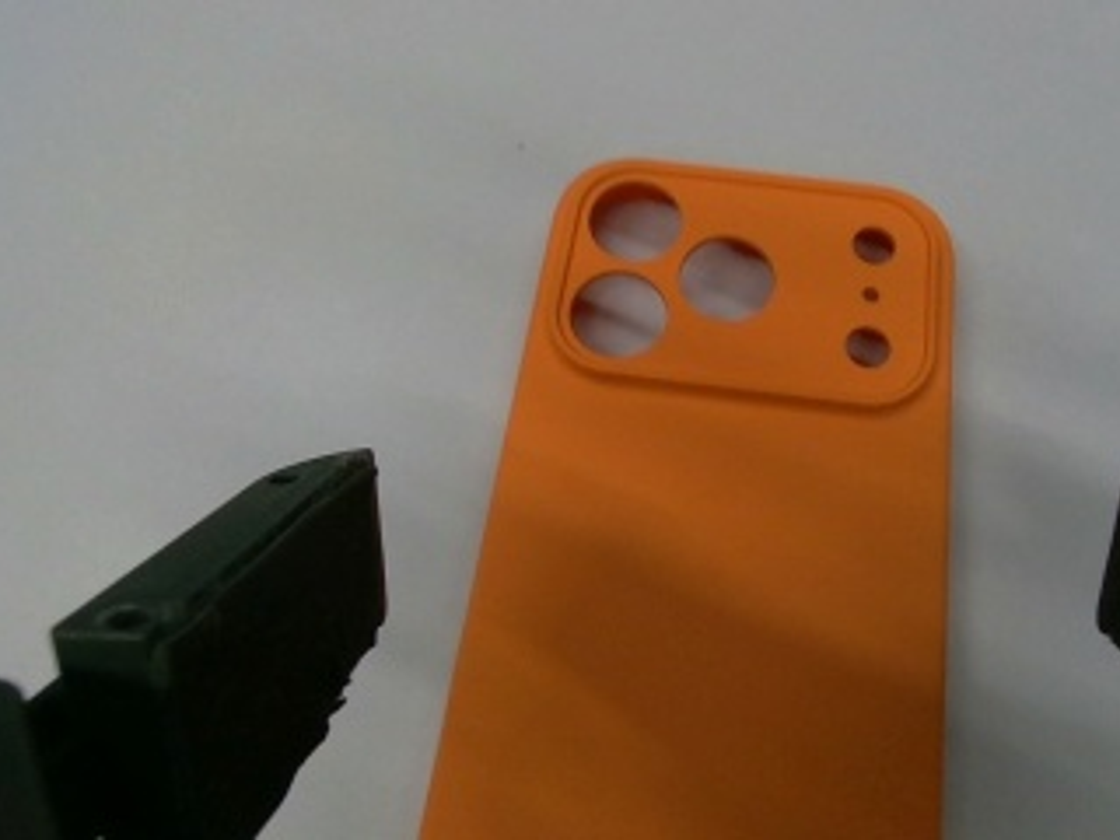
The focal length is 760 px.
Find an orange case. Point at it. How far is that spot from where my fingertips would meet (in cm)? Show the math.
Where the fingertips would meet: pixel (724, 464), depth ≈ 11.2 cm
Orange case: pixel (747, 526), depth ≈ 12.5 cm
Ahead = object depth - fingertip depth = 12.5 - 11.2 = 1.3 cm
Right of the fingertips ≈ 0.5 cm
Down from the fingertips ≈ 1.1 cm
Distance = √(ahead² + right² + down²) = √(1.3² + 0.5² + 1.1²) = 1.8 cm
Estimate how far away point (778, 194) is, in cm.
14.3
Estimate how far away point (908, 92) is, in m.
0.163
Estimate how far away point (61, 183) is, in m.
0.163
